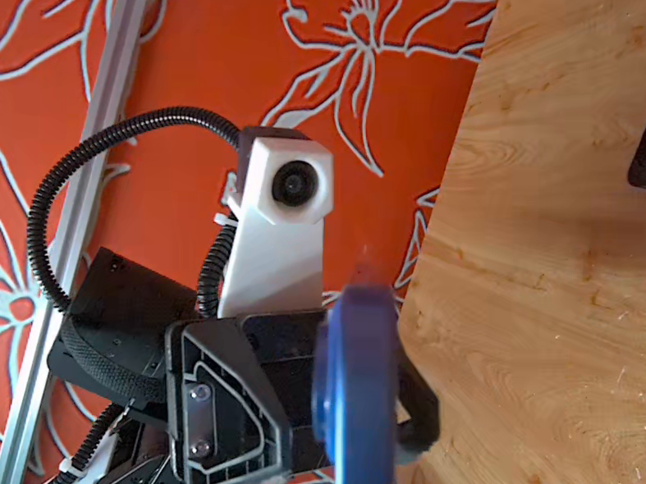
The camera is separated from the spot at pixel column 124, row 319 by 29.6 cm.
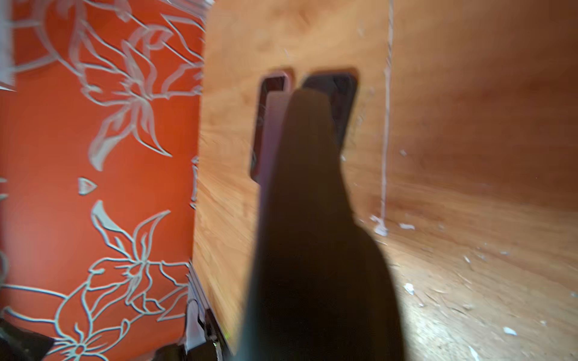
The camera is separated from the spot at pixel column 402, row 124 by 15.6 cm.
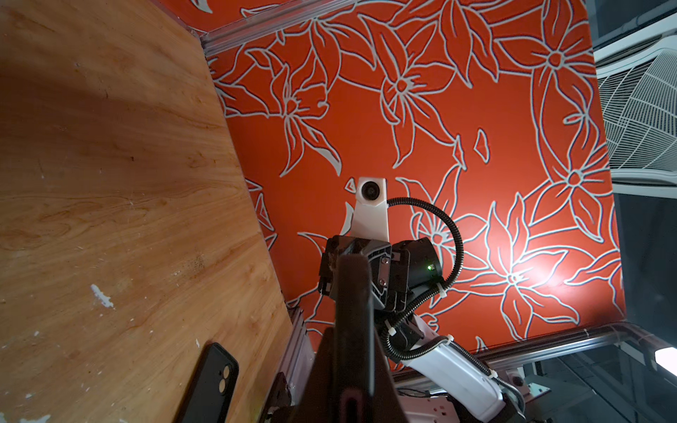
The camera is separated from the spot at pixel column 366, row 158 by 66.0 cm.
